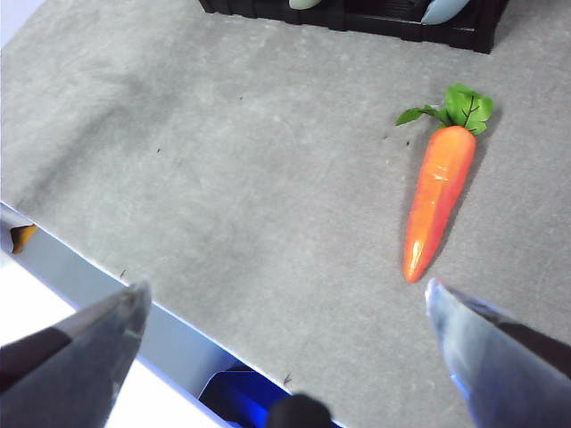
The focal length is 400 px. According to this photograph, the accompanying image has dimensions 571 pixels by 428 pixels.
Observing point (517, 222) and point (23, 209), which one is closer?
point (517, 222)

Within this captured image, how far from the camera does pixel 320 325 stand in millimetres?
352

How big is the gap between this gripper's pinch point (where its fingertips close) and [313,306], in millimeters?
235

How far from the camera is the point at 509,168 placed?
1.170 ft

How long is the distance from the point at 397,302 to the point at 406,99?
0.701 feet

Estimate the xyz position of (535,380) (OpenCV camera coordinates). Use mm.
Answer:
(52, 36, 86)

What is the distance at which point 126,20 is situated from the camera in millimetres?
655

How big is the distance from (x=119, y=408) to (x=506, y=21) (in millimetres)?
549

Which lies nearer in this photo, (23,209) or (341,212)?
(341,212)

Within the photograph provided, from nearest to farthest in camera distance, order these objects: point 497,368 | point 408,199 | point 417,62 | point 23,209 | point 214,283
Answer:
point 497,368, point 408,199, point 214,283, point 417,62, point 23,209

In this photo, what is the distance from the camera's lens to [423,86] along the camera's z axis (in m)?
0.422

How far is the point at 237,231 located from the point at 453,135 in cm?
22.5

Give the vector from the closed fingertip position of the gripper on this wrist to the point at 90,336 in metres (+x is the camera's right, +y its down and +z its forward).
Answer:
(-0.047, 0.003, -0.039)

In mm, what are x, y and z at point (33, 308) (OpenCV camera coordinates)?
(-299, 110, 466)

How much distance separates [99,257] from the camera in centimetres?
46.0

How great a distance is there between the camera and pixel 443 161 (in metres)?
0.343

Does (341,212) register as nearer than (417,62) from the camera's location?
Yes

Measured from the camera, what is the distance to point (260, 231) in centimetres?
40.9

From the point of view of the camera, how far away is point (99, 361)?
3.92 inches

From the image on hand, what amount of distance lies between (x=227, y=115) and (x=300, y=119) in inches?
3.86

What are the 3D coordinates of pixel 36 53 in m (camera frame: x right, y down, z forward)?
(-0.449, -0.280, 0.705)

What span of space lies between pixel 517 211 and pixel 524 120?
0.093 m

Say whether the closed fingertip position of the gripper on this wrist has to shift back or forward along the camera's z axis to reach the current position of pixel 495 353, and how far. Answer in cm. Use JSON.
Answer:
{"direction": "back", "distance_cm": 3.5}

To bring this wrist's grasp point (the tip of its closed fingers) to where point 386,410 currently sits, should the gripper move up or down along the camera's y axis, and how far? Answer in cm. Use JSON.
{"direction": "down", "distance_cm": 12.6}

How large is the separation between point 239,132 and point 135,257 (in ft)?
0.605

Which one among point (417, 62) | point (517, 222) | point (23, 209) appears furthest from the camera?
point (23, 209)

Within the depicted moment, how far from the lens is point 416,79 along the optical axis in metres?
0.428
